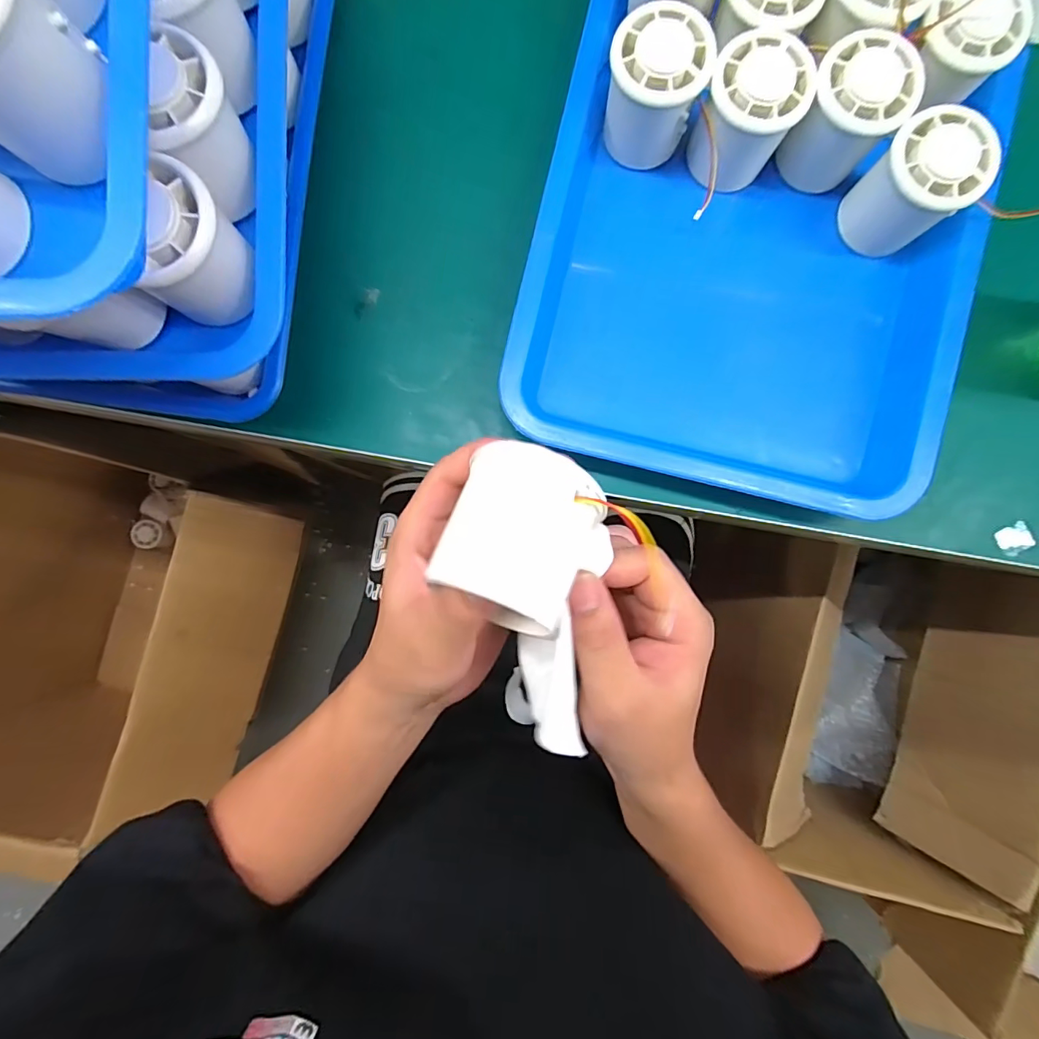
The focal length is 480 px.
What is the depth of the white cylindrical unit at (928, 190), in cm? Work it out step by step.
Edge pixels: (986, 119), (853, 251)
Real size ≈ 11.2 cm
Apparent size = √((986 - 853)² + (251 - 119)²) = 187 px
Depth = focal length · real size / apparent size = 480 · 11.2 / 187 = 28.7 cm
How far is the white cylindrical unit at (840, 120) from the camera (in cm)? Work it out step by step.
Edge pixels: (909, 42), (779, 174)
Real size ≈ 11.1 cm
Apparent size = √((909 - 779)² + (174 - 42)²) = 185 px
Depth = focal length · real size / apparent size = 480 · 11.1 / 185 = 28.8 cm
